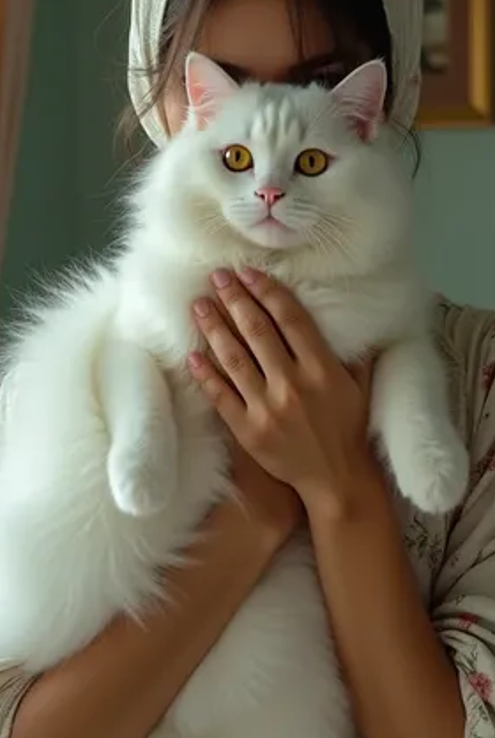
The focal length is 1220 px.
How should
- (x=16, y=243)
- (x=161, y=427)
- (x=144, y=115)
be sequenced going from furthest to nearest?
(x=16, y=243) → (x=144, y=115) → (x=161, y=427)

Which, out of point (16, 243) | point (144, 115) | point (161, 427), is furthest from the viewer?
point (16, 243)

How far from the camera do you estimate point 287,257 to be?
3.18 feet

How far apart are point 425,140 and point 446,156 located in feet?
0.21

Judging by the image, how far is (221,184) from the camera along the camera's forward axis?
3.15ft

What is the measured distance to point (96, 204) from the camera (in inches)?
122

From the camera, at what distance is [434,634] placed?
880 millimetres

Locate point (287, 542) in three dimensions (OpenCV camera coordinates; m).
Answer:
(0.03, 0.14, 0.97)

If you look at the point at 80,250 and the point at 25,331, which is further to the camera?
the point at 80,250

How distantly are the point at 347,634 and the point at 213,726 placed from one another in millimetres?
131

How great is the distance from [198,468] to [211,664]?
0.15 m

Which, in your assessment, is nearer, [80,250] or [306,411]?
[306,411]

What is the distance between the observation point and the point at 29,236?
2927mm

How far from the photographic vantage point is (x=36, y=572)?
932 mm

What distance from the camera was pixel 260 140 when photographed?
94cm

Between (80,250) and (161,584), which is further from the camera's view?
(80,250)

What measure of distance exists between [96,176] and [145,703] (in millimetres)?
2365

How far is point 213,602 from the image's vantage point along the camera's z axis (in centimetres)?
91

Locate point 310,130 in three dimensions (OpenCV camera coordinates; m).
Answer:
(0.05, -0.18, 0.93)

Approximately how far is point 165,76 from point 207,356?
0.26 metres

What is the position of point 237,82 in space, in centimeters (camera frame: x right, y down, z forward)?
(-1, -23, 98)

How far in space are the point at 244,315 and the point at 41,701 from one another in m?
0.32

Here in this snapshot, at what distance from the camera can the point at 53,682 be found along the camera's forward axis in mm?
897
